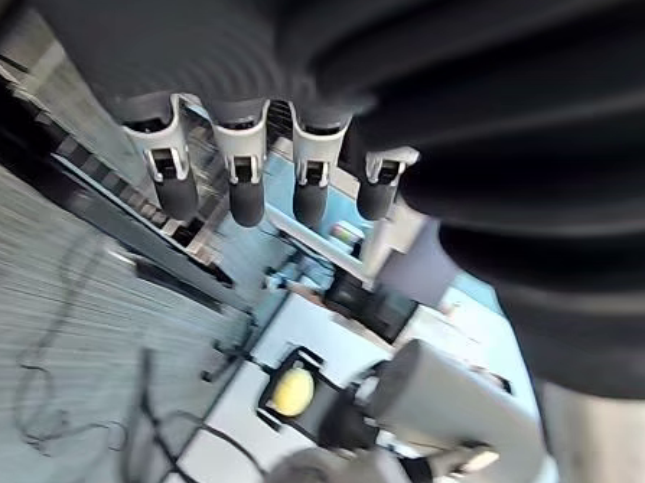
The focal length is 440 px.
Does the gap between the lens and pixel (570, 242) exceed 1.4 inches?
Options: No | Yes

Yes

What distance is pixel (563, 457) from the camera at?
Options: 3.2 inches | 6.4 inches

6.4 inches

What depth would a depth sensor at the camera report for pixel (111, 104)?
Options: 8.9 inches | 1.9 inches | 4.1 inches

4.1 inches

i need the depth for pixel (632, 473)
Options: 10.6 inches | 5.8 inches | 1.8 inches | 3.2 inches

5.8 inches

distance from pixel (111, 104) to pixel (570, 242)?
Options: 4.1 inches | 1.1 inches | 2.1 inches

4.1 inches

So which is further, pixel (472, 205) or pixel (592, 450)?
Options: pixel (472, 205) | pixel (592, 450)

pixel (592, 450)

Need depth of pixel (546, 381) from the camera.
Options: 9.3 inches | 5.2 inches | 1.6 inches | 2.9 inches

5.2 inches

